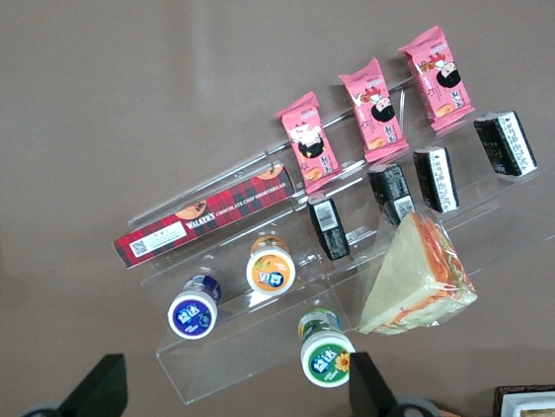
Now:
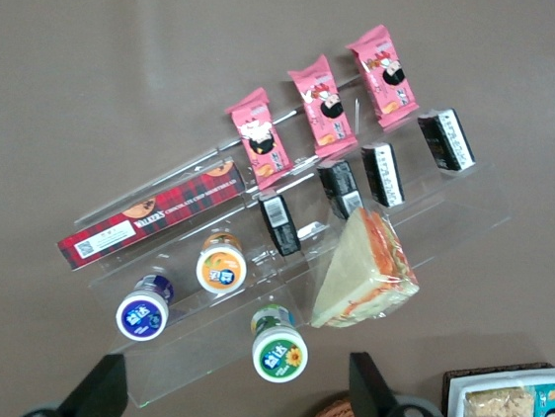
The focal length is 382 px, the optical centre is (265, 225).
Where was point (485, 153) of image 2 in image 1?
[548, 157]
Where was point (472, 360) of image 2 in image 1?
[527, 376]
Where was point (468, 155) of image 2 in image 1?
[530, 159]
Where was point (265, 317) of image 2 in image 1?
[312, 321]
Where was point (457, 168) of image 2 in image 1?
[517, 173]
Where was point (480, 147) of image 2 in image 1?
[543, 151]
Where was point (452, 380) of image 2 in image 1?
[505, 397]
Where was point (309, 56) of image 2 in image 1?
[360, 60]
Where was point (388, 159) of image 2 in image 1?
[443, 163]
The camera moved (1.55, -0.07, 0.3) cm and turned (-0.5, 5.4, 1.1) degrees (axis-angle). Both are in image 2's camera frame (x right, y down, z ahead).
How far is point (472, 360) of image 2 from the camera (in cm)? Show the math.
Match in image 1: (527, 376)
Lens distortion: small
Corrected for the turn = (527, 376) rotated by (0.5, -5.4, -1.1) degrees = (479, 359)
Shift in x = 479 - 472 = 7 px, too small to triangulate
Depth by eye ≈ 66.4 cm
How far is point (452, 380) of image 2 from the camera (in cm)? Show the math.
Match in image 1: (505, 397)
Lens distortion: small
Corrected for the turn = (505, 397) rotated by (0.5, -5.4, -1.1) degrees = (460, 380)
Shift in x = 460 - 452 = 8 px, too small to triangulate
Depth by eye ≈ 64.0 cm
